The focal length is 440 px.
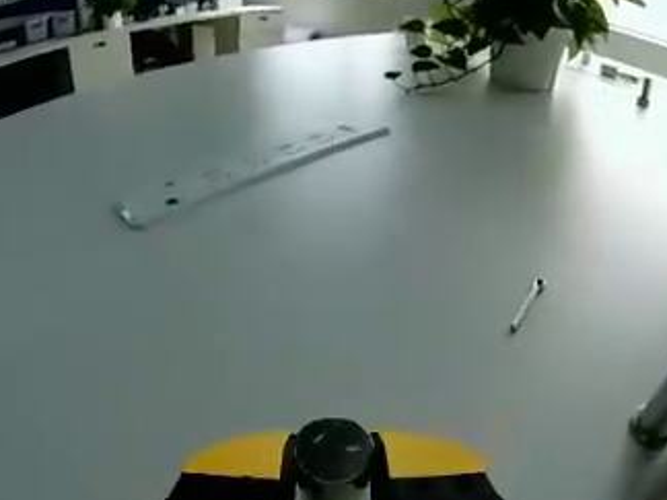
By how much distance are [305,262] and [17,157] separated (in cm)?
43.0

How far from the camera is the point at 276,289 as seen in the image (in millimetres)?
246

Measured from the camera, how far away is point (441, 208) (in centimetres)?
32.6

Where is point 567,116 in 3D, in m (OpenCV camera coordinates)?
(0.360, -0.204, 0.581)

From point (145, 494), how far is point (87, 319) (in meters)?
0.116

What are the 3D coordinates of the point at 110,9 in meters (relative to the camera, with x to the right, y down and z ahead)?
(-1.541, -1.667, 2.402)

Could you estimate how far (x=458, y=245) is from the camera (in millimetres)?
284

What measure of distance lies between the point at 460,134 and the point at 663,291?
29.1 cm

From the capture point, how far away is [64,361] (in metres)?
0.191

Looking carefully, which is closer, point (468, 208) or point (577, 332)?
point (577, 332)

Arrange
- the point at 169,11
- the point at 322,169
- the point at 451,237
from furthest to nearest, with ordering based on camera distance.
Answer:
the point at 169,11 → the point at 322,169 → the point at 451,237

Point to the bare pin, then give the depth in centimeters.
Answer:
[334, 498], 9.8 centimeters

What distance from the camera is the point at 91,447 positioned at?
153 millimetres

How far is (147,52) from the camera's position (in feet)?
10.154

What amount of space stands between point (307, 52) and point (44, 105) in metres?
0.576

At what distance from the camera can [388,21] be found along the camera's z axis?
9.144ft

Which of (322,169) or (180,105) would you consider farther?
(180,105)

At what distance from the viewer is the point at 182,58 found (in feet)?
10.686
